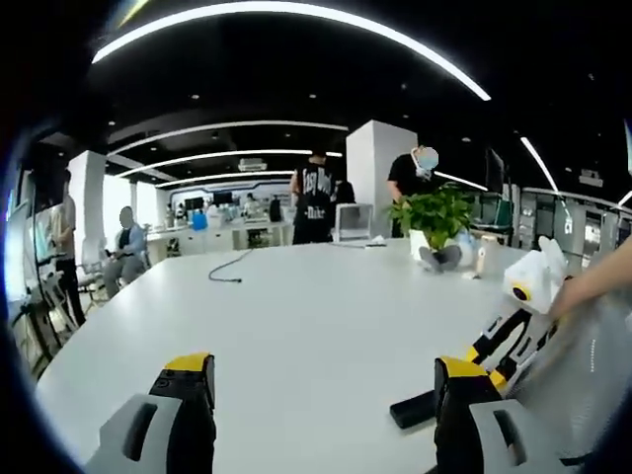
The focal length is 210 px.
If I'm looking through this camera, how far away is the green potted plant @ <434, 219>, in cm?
71.2

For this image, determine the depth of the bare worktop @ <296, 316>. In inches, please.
16.3

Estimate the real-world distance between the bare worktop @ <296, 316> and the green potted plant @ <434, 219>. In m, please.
0.615

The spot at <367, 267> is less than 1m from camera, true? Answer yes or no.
yes

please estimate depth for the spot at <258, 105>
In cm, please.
252.5

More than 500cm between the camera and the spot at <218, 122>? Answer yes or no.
no

